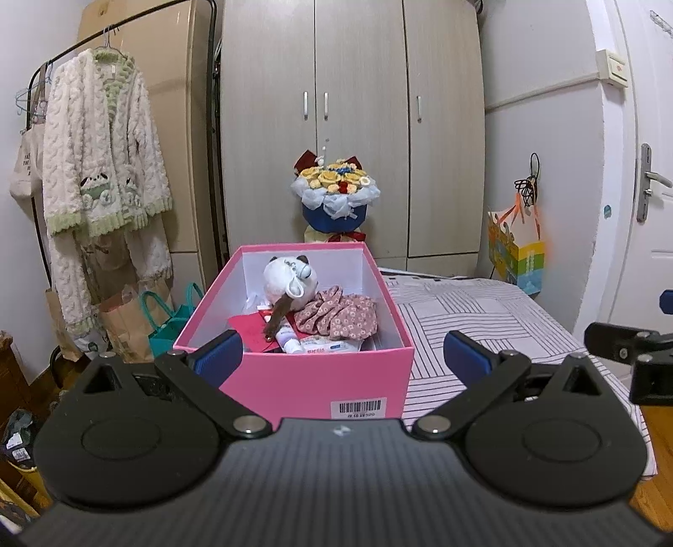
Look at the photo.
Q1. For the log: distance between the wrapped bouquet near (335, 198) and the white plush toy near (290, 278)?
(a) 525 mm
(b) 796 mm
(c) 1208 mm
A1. a

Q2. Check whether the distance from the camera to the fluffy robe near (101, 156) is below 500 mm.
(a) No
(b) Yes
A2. a

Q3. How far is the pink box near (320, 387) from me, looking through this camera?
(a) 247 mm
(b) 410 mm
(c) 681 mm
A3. a

